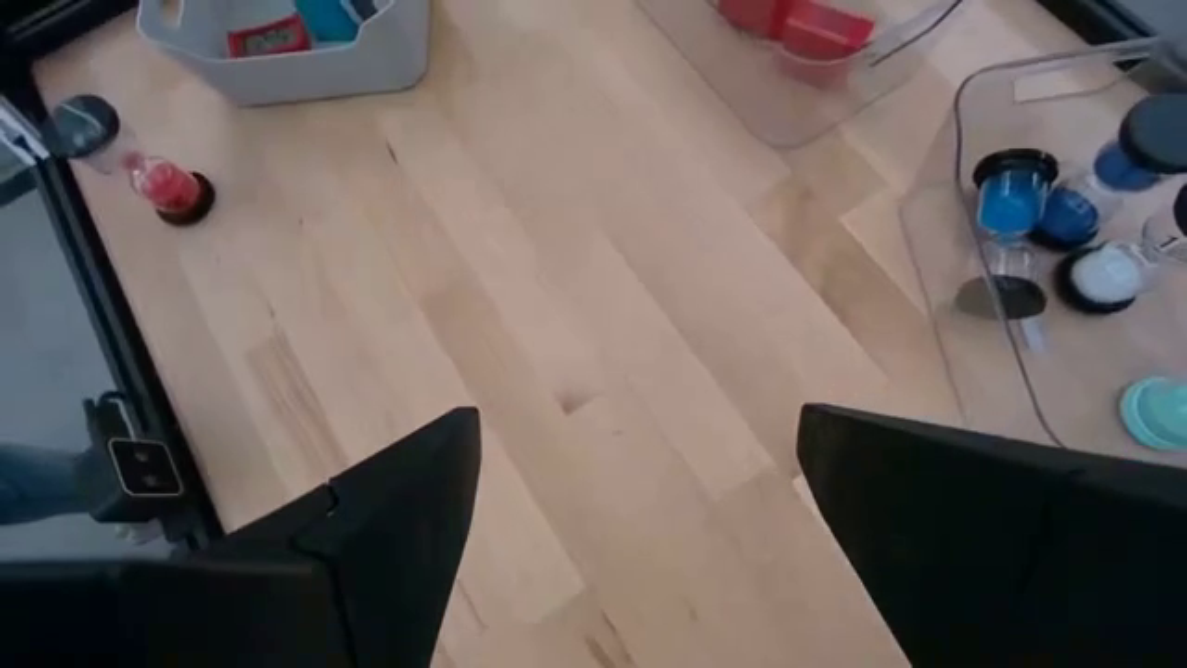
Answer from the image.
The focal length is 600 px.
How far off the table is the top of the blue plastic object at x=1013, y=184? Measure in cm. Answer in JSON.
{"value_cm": 4}
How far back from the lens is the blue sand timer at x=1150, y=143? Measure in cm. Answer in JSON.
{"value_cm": 31}
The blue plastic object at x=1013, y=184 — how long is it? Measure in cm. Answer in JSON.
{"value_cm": 6}
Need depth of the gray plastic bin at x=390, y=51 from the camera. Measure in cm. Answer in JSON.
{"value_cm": 45}
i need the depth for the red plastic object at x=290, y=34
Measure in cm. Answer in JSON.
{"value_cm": 51}
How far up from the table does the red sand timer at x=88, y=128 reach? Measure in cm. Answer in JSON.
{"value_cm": 11}
